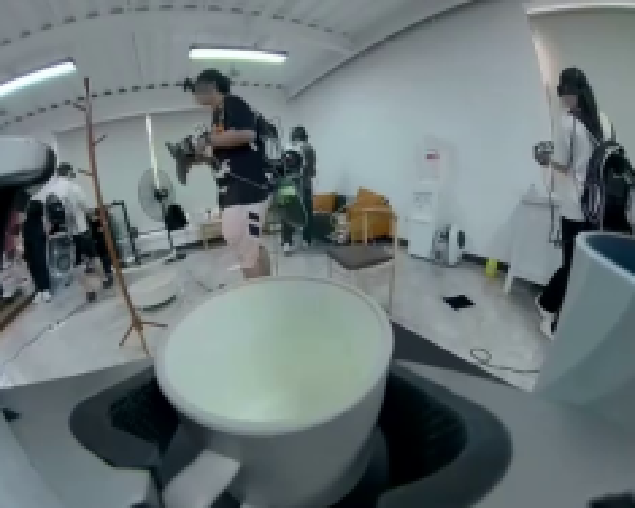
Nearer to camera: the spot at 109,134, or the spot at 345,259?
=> The spot at 345,259
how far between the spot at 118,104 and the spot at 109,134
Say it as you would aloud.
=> Sixty centimetres
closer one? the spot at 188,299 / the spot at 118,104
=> The spot at 188,299
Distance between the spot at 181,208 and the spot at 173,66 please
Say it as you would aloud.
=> Two hundred sixty-six centimetres
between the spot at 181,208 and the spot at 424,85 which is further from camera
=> The spot at 181,208
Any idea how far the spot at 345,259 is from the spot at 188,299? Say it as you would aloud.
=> One hundred sixty-four centimetres
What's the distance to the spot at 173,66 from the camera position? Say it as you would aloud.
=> Two hundred thirty centimetres
